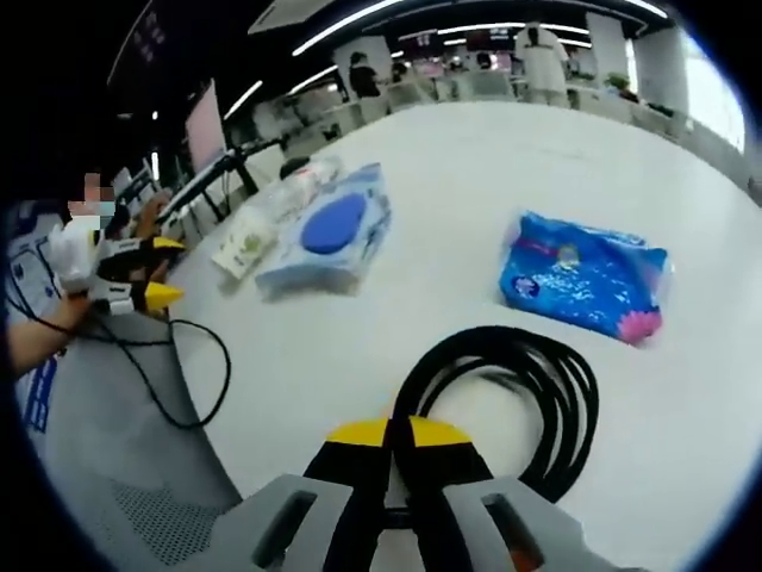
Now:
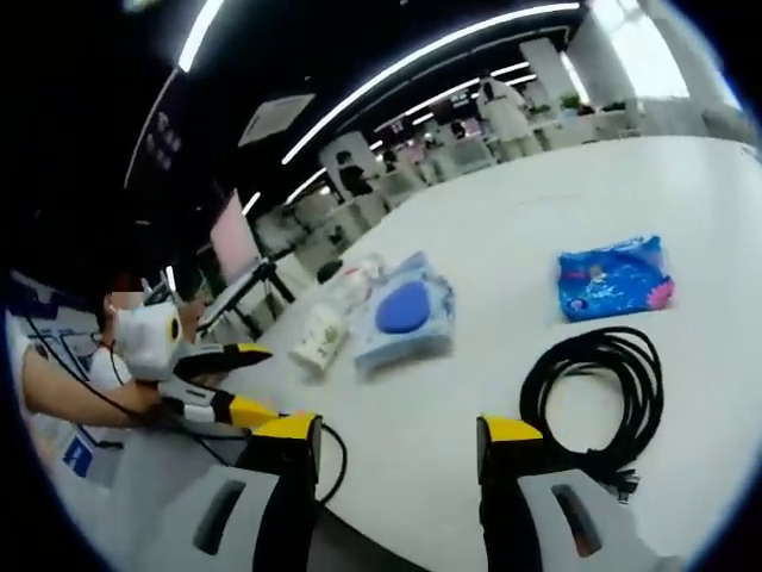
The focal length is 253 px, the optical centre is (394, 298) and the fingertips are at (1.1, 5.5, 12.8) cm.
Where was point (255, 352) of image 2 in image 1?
[169, 247]
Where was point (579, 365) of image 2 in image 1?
[496, 369]
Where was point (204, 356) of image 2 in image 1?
[121, 255]
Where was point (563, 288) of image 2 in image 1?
[515, 257]
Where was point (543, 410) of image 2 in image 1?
[428, 409]
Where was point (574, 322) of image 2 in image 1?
[511, 308]
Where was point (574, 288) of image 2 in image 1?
[530, 263]
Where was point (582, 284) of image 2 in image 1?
[544, 262]
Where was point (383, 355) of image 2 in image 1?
[286, 277]
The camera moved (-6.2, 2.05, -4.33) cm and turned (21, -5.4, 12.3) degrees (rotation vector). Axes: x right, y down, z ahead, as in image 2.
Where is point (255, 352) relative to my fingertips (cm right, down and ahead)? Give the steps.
Same point in image 1: (169, 247)
Lens distortion: too large to triangulate
Depth ≈ 28.6 cm
Right of the camera ≈ -17.9 cm
Down from the camera ≈ 6.9 cm
From the fingertips = (right, down, depth) − fingertips = (-17.9, 6.9, 28.6) − (1.1, 5.5, 12.8) = (-19.0, 1.4, 15.8) cm
Would closing now pinch that exact spot? no
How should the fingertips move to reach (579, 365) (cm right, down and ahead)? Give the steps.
Same point in image 1: (496, 369)
Lens distortion: too large to triangulate
Depth ≈ 15.0 cm
Right of the camera ≈ 14.1 cm
Down from the camera ≈ 5.1 cm
From the fingertips = (right, down, depth) − fingertips = (14.1, 5.1, 15.0) − (1.1, 5.5, 12.8) = (13.0, -0.4, 2.2) cm
Would closing now pinch that exact spot? no
